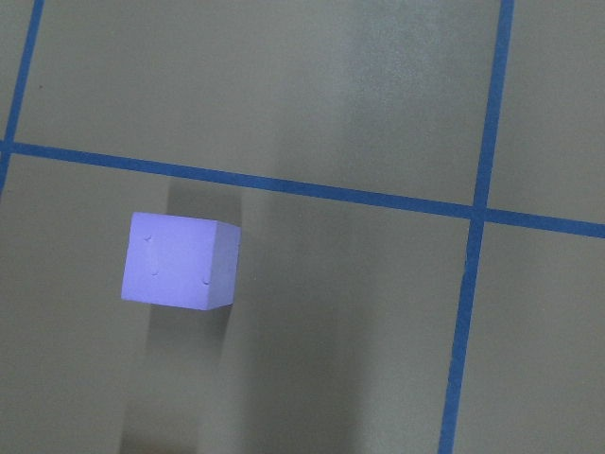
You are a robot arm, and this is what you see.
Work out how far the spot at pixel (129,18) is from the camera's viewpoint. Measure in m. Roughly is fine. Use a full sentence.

The depth of the spot at pixel (129,18) is 0.38m.

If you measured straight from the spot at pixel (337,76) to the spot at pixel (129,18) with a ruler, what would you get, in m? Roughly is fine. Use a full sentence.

The real-world distance between the spot at pixel (337,76) and the spot at pixel (129,18) is approximately 0.19m.

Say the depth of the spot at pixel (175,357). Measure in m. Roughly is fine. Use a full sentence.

Judging by eye, the spot at pixel (175,357) is 0.35m from the camera.

